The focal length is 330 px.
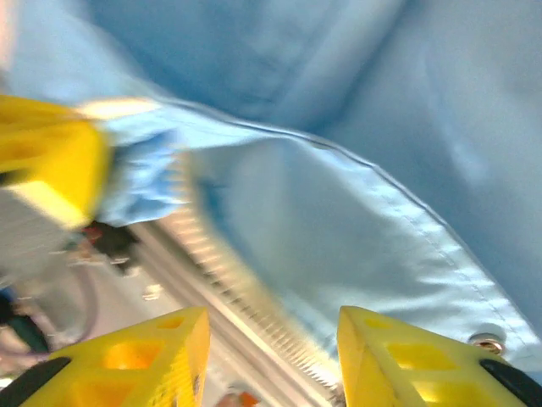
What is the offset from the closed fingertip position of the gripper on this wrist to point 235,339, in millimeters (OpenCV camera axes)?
(-30, 81, 186)

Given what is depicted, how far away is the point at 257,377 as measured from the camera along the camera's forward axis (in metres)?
0.289

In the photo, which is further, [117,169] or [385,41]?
[117,169]

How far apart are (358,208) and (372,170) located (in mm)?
17

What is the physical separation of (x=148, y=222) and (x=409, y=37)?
236 millimetres

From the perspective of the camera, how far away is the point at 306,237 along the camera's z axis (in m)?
0.154

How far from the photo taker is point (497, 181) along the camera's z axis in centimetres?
10.8

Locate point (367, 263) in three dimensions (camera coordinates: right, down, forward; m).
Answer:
(0.042, 0.026, 0.143)

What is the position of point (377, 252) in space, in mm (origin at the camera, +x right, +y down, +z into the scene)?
(45, 20, 138)

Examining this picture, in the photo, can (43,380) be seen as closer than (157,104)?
Yes

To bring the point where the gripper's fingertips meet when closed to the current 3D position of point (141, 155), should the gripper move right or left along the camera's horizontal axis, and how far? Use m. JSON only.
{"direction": "left", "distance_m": 0.056}

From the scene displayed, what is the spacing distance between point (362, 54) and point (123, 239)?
280 mm

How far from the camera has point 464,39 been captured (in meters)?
0.096

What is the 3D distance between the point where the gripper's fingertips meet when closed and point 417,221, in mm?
67

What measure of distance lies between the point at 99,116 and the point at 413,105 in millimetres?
117

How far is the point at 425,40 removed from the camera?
0.102 metres

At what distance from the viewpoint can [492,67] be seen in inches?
3.77

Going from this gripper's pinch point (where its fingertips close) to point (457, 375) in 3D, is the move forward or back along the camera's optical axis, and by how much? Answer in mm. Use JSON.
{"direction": "back", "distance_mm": 35}

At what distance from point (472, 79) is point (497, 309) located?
0.081 m

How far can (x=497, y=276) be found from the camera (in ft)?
0.392

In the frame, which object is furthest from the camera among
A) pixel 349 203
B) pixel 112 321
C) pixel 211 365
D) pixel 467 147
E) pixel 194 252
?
pixel 112 321

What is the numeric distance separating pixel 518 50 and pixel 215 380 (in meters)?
0.363

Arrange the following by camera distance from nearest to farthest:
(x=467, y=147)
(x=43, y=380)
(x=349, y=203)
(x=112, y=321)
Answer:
(x=43, y=380) → (x=467, y=147) → (x=349, y=203) → (x=112, y=321)

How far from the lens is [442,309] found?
0.424 feet

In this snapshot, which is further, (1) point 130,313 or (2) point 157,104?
(1) point 130,313

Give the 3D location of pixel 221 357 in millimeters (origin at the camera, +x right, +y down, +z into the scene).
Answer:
(-45, 145, 313)

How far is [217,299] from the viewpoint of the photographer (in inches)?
10.50
